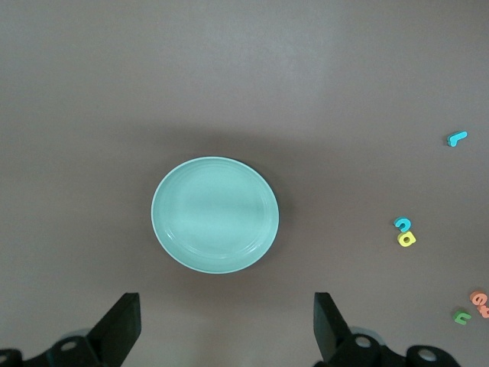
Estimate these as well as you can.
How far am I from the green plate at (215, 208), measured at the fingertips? 31.5 centimetres
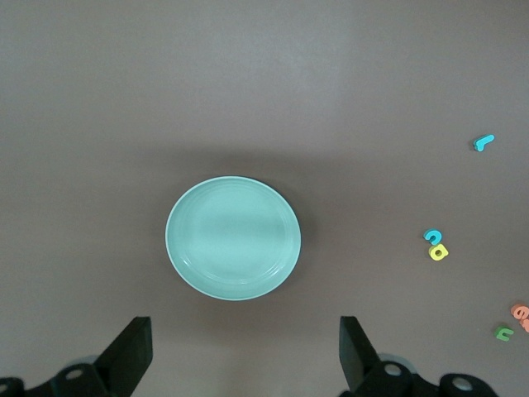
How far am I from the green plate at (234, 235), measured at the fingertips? 32.5 centimetres
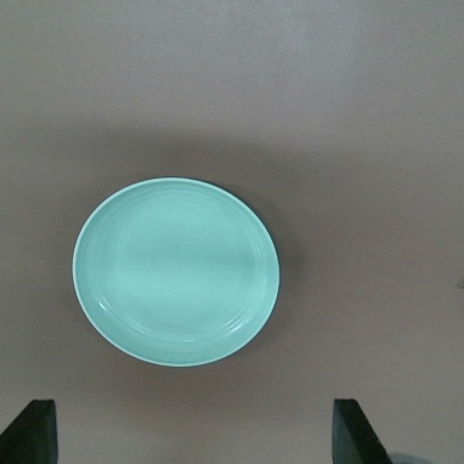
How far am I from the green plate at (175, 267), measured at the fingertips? 30.8 centimetres
